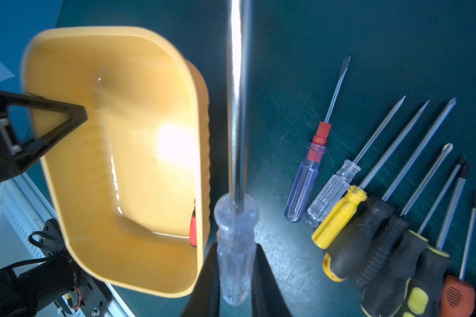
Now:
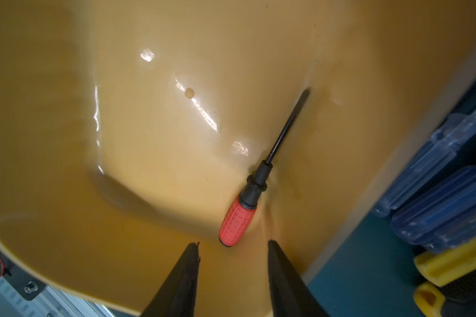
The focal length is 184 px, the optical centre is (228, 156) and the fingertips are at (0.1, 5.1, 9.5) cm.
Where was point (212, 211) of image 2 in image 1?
[182, 228]
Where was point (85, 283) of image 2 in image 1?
[120, 276]
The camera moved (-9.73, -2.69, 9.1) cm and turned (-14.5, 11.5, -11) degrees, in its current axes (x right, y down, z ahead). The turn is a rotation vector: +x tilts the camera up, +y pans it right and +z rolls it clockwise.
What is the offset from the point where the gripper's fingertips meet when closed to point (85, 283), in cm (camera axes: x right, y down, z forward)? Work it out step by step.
Match in image 1: (120, 276)
Lens distortion: small
Without the rotation = (120, 276) rotated by (14.5, -11.5, 11) degrees = (62, 205)
Parallax in y = 205 - 283 = -78 px
Pixels from centre = 205 - 156 = 49 px
Depth = (focal length * move down - pixels from centre * move ahead) / parallax = (184 * (-2.69) - 49 * 9.1) / (-78) = (-494.96 - 445.9) / (-78) = -940.86 / (-78) = 12.1 cm
Right of the camera: about -9.4 cm
Down from the camera: about 7.8 cm
From the fingertips = (right, down, depth) - fingertips = (-9.4, 7.8, 12.1) - (0.1, 5.1, 9.5) = (-9.5, 2.7, 2.6) cm
Would the fingertips close on that exact spot? no
